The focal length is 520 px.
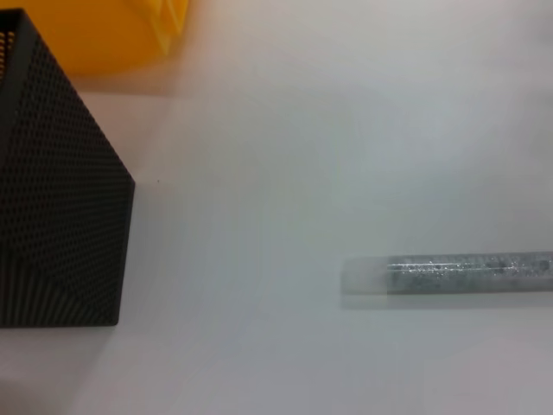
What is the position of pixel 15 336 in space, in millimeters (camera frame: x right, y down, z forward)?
(-110, 55, 228)

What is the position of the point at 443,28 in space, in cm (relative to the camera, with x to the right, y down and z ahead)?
(9.3, -9.8, 28.5)

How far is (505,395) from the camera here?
20.4 cm

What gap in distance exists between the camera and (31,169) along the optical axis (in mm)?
147

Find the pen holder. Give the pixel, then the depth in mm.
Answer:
[52, 198], 159 mm

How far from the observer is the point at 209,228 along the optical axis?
24.4cm

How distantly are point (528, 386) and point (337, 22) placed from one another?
0.203 meters

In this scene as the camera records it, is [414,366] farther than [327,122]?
No

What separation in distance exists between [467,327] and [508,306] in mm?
19

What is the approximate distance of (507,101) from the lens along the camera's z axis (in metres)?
0.262

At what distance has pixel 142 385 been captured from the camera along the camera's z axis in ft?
0.708

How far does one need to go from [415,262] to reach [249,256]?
0.072m

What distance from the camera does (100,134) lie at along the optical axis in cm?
19.7

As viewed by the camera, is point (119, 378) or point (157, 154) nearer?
point (119, 378)

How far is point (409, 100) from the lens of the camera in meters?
0.266

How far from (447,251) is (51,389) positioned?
0.577 ft

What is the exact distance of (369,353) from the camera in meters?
0.214

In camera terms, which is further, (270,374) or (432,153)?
(432,153)
